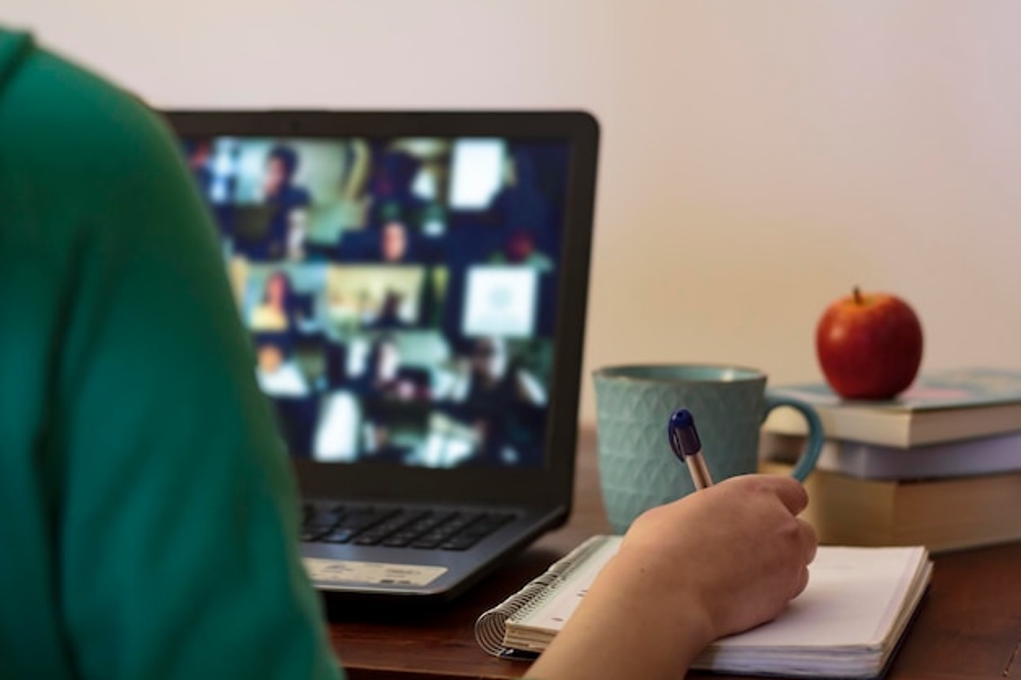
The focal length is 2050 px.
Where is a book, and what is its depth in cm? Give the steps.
Position in the image: (778, 646)
Edges: (478, 620), (912, 613)
Span in the image = sqrt((912 - 478)^2 + (620 - 613)^2) = 434 px
Actual span ≈ 22.1 cm
Distance from the camera = focal length * actual span / span in the image = 2050 * 22.1 / 434 = 104.4 cm
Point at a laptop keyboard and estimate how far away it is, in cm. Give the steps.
Position in the image: (398, 525)
Edges: (302, 524), (506, 522)
Span in the image = sqrt((506 - 302)^2 + (524 - 522)^2) = 204 px
Actual span ≈ 12.1 cm
Distance from the camera = focal length * actual span / span in the image = 2050 * 12.1 / 204 = 121.6 cm
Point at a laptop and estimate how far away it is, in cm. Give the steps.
Position in the image: (410, 322)
Edges: (371, 111), (459, 591)
Span in the image = sqrt((459 - 371)^2 + (591 - 111)^2) = 488 px
Actual span ≈ 31.9 cm
Distance from the camera = focal length * actual span / span in the image = 2050 * 31.9 / 488 = 134.0 cm
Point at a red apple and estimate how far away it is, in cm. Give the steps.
Position in the image: (868, 346)
Edges: (866, 294), (871, 398)
Span in the image = sqrt((871 - 866)^2 + (398 - 294)^2) = 104 px
Actual span ≈ 6.6 cm
Distance from the camera = focal length * actual span / span in the image = 2050 * 6.6 / 104 = 130.1 cm
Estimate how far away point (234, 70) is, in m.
1.686
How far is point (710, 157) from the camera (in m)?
1.563
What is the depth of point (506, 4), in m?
1.602
